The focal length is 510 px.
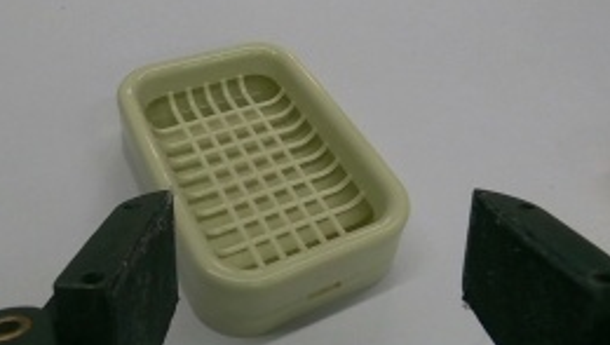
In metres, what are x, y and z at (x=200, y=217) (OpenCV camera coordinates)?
(-0.040, 0.017, 0.193)

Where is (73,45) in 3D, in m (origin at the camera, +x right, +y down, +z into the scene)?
(-0.128, -0.070, 0.276)

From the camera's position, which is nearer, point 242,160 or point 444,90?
point 242,160

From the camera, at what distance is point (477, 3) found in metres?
0.357

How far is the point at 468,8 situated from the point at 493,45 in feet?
0.136

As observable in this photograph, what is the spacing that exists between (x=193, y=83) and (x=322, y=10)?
0.424 feet

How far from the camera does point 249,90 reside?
0.249 meters

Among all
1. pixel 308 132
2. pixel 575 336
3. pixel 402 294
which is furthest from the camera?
pixel 308 132

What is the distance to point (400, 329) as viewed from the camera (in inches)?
7.42

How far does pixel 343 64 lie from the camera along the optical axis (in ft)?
0.964

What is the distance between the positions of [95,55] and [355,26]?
0.508 ft

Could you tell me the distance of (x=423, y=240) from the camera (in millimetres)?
218

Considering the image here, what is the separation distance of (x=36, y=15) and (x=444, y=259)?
0.261m

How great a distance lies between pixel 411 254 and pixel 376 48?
0.143 m

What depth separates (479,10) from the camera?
0.352m

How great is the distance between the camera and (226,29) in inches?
11.95

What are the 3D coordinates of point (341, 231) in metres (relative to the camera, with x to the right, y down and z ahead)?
(0.013, 0.022, 0.195)

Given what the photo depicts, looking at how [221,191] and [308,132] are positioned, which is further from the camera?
[308,132]

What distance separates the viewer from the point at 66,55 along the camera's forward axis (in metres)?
0.270

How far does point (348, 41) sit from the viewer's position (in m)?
0.310

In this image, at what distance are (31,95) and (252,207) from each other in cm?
13.6

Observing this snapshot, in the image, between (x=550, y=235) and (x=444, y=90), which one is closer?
(x=550, y=235)

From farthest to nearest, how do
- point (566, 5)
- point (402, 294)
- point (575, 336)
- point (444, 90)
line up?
point (566, 5)
point (444, 90)
point (402, 294)
point (575, 336)
